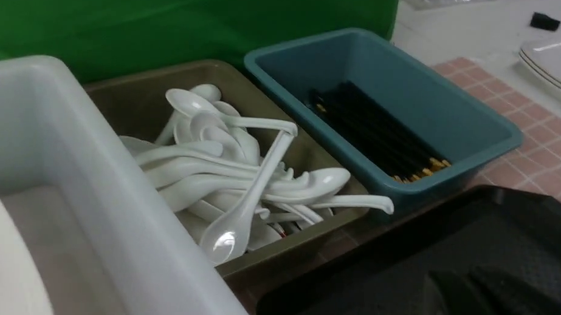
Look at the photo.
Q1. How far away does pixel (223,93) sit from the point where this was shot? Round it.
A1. Maybe 0.68 meters.

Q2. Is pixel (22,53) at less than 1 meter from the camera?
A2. Yes

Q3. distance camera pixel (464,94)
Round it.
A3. That's 0.73 meters.

